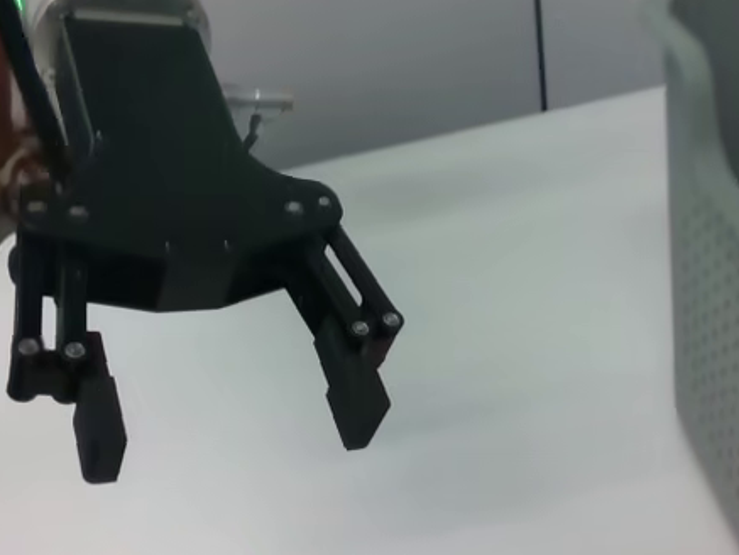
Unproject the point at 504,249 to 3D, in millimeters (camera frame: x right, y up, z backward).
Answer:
(80, 16, -604)

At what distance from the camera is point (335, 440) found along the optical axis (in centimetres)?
49.3

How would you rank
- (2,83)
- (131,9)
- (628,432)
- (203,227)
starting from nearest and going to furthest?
(203,227), (131,9), (628,432), (2,83)

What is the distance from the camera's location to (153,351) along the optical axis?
0.58m

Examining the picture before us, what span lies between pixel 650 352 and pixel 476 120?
1.262 feet

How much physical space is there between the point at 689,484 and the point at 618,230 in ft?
0.66

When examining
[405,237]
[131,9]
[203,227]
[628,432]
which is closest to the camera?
[203,227]

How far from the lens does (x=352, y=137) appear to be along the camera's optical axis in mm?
838

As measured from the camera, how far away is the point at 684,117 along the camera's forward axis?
342 mm

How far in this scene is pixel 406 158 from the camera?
718 mm

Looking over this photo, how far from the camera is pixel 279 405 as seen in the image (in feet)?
1.71

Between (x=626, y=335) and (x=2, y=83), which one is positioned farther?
(x=2, y=83)

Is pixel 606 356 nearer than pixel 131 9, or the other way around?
pixel 131 9

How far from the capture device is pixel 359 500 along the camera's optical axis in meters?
0.46

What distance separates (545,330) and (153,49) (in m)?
0.28

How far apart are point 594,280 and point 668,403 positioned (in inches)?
4.15

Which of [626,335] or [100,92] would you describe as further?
[626,335]

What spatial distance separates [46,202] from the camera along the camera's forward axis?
0.28 meters

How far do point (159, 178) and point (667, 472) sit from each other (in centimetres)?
26.3

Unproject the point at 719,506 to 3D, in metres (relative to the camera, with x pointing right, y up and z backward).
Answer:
(0.143, -0.094, -0.423)

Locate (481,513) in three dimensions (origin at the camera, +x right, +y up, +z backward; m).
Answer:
(0.048, -0.101, -0.441)

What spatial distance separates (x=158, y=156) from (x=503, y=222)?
357 mm

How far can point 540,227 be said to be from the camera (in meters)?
0.62
